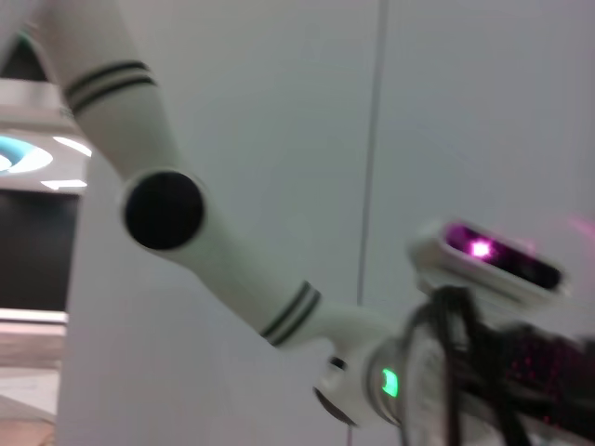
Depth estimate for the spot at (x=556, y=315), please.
Approximately 73.7 cm
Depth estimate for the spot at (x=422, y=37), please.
Approximately 74.6 cm
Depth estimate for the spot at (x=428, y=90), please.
Approximately 74.1 cm
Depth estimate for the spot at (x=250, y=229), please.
Approximately 71.5 cm
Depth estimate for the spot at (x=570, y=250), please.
Approximately 74.2 cm
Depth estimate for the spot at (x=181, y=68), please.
Approximately 72.4 cm
